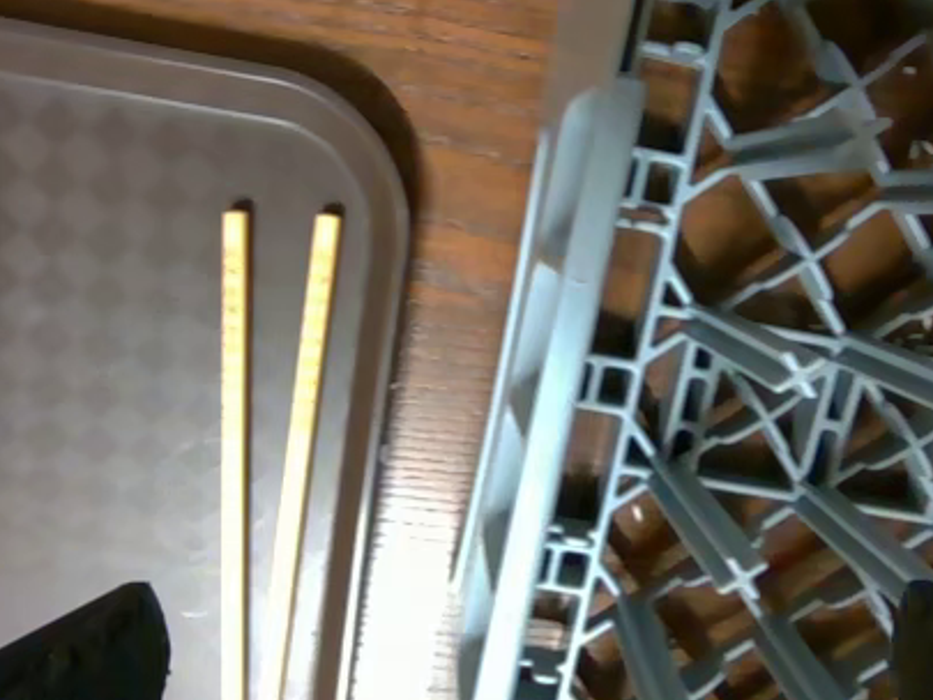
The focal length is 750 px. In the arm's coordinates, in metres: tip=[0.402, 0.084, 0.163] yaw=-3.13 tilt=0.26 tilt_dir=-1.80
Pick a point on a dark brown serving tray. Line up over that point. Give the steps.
Dark brown serving tray: at (21, 157)
Going straight down, the gripper lands at: (489, 429)
Error right in the image ≈ -0.148 m
Error up in the image ≈ 0.077 m
Image right, in the arm's axes = (cos(yaw), sin(yaw)) = (cos(-3.13), sin(-3.13)) = (-1.000, -0.012)
Image up, in the arm's axes = (-sin(yaw), cos(yaw)) = (0.012, -1.000)
Move = error right × image right + error up × image up = -0.148 × (-1.000, -0.012) + 0.077 × (0.012, -1.000) = (0.149, -0.075) m
New position = tip + move = (0.402, 0.084) + (0.149, -0.075) = (0.551, 0.009) m
Length of the move = √(0.149² + (-0.075)²) = 0.167 m
Lined up before moving (within 0.02 m)? 0.167 ≥ 0.02, so no
